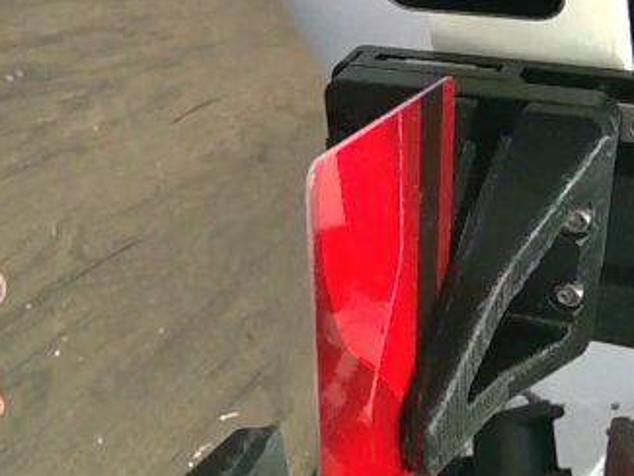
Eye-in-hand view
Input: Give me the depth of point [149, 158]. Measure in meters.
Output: 0.520m or so.
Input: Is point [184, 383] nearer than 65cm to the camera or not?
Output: yes
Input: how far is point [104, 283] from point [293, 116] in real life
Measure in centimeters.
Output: That's roughly 28.0cm.
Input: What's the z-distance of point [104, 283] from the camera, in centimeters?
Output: It's about 45.6cm away.
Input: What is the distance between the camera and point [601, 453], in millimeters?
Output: I'd estimate 469mm.
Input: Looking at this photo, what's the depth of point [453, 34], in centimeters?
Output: The depth is 18.9cm.
